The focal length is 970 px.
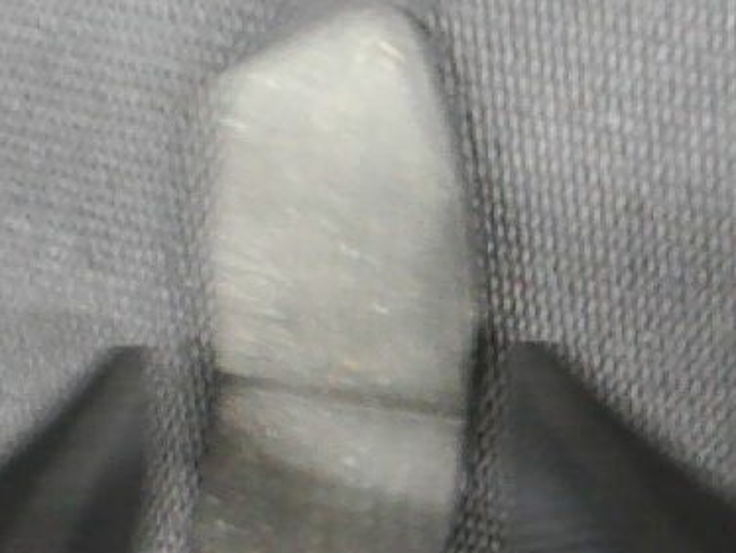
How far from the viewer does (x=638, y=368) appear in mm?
142

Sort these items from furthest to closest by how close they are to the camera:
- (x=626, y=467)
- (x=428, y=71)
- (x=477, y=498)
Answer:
(x=477, y=498), (x=428, y=71), (x=626, y=467)

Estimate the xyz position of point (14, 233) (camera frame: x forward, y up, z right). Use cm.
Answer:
(14.5, 0.6, -5.3)

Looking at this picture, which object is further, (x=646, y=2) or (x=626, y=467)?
(x=646, y=2)

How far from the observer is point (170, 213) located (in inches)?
5.57

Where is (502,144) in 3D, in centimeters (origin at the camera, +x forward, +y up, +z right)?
(13.2, 1.8, 1.8)

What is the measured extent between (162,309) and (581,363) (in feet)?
0.20

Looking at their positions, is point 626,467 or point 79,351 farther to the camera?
point 79,351

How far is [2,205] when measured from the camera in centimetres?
14.4

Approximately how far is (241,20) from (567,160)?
4.9cm

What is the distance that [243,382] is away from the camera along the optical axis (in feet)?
0.45

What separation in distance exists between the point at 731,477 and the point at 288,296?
0.224 feet

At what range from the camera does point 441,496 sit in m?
0.14

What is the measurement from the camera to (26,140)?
140 millimetres

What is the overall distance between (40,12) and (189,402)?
6.2 cm

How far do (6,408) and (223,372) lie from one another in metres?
0.04

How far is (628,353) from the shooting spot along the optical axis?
5.56 inches

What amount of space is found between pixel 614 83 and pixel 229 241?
0.182ft

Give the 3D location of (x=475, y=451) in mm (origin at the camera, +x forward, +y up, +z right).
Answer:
(149, -26, 16)

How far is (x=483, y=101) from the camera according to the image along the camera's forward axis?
130 millimetres

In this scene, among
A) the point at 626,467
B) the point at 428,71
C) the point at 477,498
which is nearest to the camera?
the point at 626,467

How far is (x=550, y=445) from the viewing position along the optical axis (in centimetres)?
10.3

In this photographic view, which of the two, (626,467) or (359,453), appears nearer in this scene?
(626,467)
